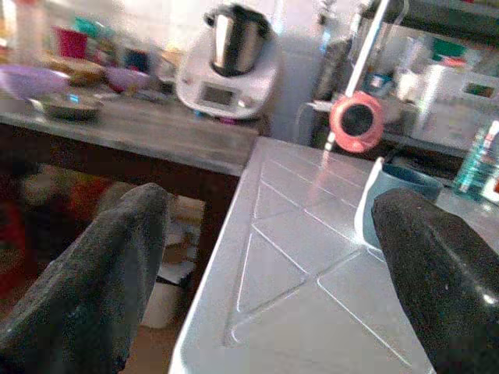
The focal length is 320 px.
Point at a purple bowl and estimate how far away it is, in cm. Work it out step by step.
Pixel: (122, 79)
Opposite edges: (108, 79), (148, 82)
Span in pixels = √((148 - 108)² + (82 - 79)²) = 40 px
Actual span ≈ 12.3 cm
Depth = focal length × actual span / span in pixels = 320 × 12.3 / 40 = 98.4 cm
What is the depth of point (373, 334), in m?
0.229
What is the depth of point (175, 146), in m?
0.599
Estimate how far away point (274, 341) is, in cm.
20.5
